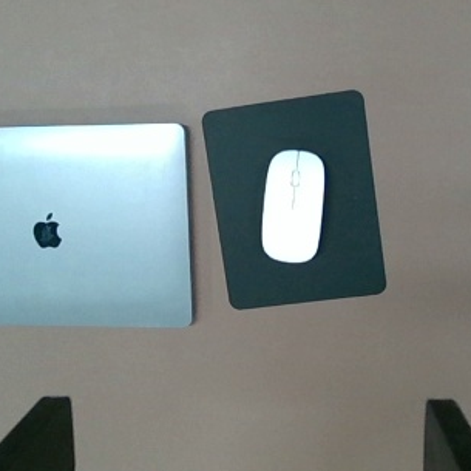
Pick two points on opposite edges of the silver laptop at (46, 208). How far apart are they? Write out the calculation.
True size: about 20.9 cm
Endpoints: (45, 128), (49, 325)
Size in the image = sqrt((49 - 45)^2 + (325 - 128)^2) = 197 px
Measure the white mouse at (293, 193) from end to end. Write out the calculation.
True size: about 11.1 cm
Endpoints: (289, 261), (297, 150)
Size in the image = sqrt((297 - 289)^2 + (261 - 150)^2) = 111 px
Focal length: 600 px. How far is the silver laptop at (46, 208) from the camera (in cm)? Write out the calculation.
Depth = focal length * true size / size in the image = 600 * 20.9 / 197 = 63.7 cm
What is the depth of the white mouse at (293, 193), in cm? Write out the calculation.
Depth = focal length * true size / size in the image = 600 * 11.1 / 111 = 60.0 cm
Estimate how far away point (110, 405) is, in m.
0.65
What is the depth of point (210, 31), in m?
0.60
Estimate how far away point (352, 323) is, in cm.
62.2
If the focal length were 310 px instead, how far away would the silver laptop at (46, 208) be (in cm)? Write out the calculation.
Depth = focal length * true size / size in the image = 310 * 20.9 / 197 = 32.9 cm
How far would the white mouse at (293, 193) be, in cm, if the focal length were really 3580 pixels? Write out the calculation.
Depth = focal length * true size / size in the image = 3580 * 11.1 / 111 = 358.0 cm
